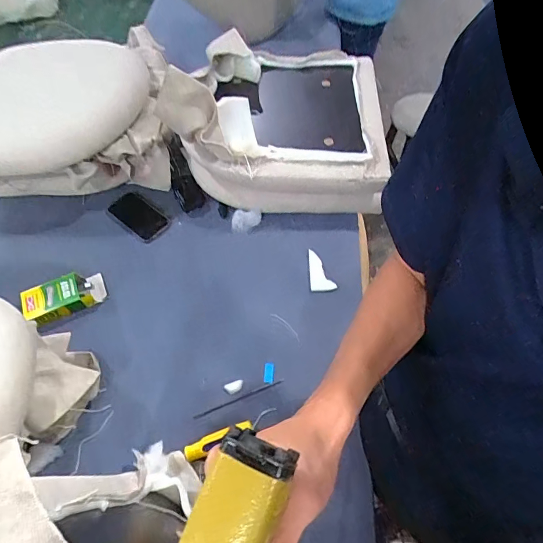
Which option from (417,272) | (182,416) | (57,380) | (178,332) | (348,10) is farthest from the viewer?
(348,10)

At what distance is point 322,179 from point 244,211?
7.45 inches

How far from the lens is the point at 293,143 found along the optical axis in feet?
3.023

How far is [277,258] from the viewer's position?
2.879 feet

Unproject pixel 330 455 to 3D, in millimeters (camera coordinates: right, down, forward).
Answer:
(42, 131, 293)

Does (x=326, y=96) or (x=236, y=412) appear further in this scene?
(x=326, y=96)

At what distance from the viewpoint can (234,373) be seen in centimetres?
74.0

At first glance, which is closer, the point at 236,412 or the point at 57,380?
the point at 57,380

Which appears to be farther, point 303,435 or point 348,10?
point 348,10

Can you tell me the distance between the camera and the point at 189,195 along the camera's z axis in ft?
3.181

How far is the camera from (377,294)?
0.427 meters

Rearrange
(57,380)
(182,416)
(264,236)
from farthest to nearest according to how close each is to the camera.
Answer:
(264,236)
(182,416)
(57,380)

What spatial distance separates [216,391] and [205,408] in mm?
35

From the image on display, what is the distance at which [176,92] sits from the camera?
0.742 m

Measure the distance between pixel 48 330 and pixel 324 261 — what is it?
1.876 feet

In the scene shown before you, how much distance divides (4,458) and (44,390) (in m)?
0.344

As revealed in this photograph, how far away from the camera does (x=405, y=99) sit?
5.281ft

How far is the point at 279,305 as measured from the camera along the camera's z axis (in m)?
0.824

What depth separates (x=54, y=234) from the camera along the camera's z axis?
1000mm

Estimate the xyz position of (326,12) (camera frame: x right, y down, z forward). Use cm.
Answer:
(17.8, -84.0, 133.2)

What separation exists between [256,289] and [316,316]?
136mm

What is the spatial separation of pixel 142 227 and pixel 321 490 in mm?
832

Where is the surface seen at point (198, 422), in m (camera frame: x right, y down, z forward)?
(-0.124, 0.257, 0.699)
